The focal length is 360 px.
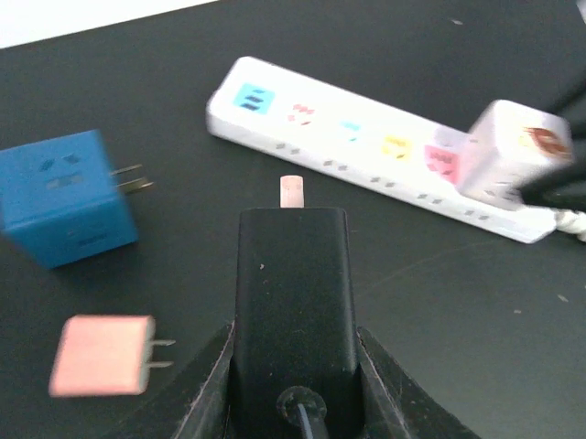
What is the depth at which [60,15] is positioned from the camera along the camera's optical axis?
352 millimetres

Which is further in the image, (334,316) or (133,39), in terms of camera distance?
(133,39)

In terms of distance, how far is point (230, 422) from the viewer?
0.078m

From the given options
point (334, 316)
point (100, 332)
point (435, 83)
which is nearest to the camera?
point (334, 316)

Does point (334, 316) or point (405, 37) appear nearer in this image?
point (334, 316)

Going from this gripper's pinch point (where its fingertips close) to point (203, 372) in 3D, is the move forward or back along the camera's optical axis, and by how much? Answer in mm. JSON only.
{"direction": "back", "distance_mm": 27}

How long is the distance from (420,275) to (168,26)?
1.166ft

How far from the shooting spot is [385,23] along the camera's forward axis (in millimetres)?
444

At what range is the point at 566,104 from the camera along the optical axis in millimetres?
268

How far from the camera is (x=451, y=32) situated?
45.8 cm

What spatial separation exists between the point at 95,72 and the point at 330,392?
0.365 meters

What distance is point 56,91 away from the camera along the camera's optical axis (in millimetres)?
314

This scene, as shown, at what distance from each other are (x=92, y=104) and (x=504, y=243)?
37.9cm

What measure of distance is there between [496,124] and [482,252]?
108 mm

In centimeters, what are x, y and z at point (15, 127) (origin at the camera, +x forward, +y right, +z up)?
(29.0, -22.7, 7.7)

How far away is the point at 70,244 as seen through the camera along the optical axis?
22.3 centimetres

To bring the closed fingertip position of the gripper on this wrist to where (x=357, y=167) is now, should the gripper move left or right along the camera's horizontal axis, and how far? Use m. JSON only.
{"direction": "right", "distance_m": 0.051}

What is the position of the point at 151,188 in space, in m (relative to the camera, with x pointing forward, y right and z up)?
(0.282, -0.112, 0.026)

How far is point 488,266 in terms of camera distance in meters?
0.295

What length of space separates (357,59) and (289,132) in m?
0.170

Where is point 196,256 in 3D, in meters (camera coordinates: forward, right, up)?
(0.261, -0.071, -0.025)

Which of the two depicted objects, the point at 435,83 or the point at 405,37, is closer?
the point at 435,83

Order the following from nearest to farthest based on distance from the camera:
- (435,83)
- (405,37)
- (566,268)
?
(566,268) → (435,83) → (405,37)

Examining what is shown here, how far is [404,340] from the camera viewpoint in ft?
0.834

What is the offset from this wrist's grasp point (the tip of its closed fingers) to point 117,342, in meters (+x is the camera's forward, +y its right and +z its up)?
(0.105, -0.100, -0.035)

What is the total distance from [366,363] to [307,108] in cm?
26.4

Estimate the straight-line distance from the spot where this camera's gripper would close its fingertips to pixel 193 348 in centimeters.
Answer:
15.8
